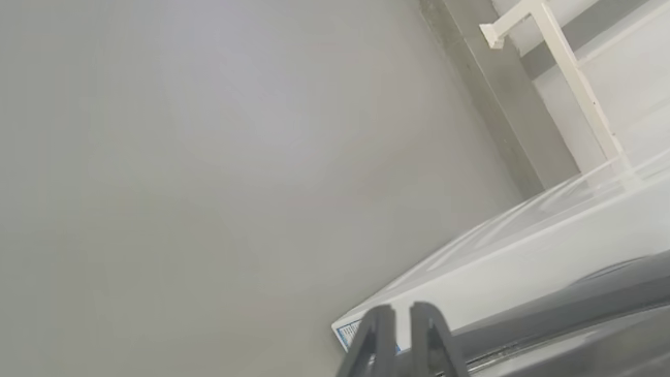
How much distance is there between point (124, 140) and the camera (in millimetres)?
767

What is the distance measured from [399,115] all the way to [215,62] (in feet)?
1.461

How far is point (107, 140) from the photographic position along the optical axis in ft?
2.469

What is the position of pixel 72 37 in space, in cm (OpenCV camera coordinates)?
(-36.2, -20.7, 80.3)

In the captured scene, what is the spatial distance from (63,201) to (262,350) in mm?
313

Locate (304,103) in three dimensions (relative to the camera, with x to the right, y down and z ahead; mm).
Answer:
(-55, -160, 1036)

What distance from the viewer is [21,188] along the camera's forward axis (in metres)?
0.653

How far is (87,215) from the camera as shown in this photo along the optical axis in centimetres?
68.2

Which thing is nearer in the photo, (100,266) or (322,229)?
(100,266)

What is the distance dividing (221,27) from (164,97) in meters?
0.222

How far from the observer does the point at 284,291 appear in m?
0.797

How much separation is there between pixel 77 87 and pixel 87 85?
1.3 cm

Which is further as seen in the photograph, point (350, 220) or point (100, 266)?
point (350, 220)

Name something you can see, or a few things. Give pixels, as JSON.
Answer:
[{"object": "white rack", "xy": [541, 0]}]

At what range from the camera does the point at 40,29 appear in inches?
30.61

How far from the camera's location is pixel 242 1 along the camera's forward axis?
106.6 cm

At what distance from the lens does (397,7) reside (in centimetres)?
143.4
